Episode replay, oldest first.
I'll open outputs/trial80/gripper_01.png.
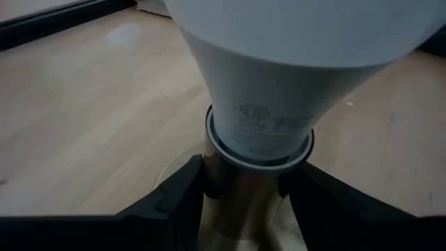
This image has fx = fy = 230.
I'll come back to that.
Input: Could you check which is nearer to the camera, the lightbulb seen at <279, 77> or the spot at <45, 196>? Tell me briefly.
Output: The lightbulb seen at <279, 77>, by the look of it.
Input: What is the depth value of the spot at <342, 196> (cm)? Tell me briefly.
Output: 6.7 centimeters from the camera.
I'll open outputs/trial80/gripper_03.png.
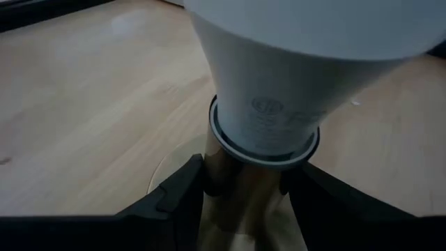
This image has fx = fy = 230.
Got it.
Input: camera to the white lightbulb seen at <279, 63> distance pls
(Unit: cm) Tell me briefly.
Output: It's 4.6 centimeters away.
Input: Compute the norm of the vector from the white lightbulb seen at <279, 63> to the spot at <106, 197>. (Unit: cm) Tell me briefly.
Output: Close to 11.7 centimeters.
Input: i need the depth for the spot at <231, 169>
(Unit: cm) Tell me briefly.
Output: The camera is 8.2 centimeters from the spot at <231, 169>.
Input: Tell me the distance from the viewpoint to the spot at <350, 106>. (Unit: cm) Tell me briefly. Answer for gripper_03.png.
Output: About 19.4 centimeters.
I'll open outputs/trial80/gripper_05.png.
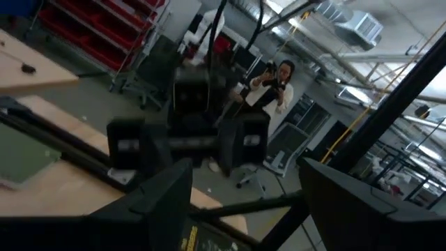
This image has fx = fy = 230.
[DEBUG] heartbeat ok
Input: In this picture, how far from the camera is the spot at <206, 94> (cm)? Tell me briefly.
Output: The depth is 27.5 centimeters.
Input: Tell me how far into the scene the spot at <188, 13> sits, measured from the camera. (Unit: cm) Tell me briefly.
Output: Looks like 406.4 centimeters.
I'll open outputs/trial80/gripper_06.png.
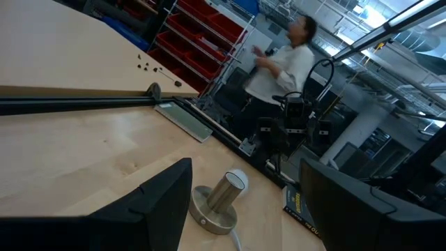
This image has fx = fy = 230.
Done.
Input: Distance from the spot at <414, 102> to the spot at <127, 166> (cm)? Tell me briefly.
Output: Estimated: 512.7 centimeters.
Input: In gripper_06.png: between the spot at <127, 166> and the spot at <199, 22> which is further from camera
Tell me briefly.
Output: It would be the spot at <199, 22>.
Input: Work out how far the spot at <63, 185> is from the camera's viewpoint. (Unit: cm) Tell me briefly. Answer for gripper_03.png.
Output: I'd estimate 12.2 centimeters.
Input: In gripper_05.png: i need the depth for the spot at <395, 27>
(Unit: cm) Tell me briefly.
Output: Somewhere near 296.3 centimeters.
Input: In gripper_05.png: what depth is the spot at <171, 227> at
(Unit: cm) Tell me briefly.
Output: The camera is 7.8 centimeters from the spot at <171, 227>.
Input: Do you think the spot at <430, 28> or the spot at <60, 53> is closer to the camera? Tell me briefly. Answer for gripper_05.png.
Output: the spot at <430, 28>
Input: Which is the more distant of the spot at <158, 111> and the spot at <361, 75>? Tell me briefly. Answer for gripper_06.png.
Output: The spot at <361, 75> lies farther out.
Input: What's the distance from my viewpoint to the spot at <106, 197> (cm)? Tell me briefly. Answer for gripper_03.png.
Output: That's 12.1 centimeters.
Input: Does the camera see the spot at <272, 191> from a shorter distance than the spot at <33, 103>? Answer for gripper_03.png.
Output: yes
